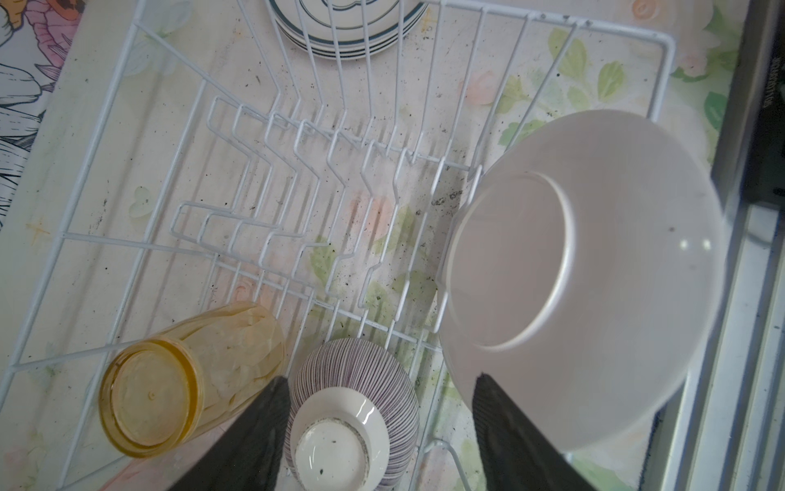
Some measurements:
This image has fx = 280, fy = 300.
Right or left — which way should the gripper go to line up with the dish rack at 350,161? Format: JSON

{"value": "left"}

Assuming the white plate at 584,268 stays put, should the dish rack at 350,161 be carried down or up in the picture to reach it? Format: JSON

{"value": "down"}

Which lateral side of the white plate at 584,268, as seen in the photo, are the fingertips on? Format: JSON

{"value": "left"}

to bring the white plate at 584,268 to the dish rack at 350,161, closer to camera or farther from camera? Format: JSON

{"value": "farther"}

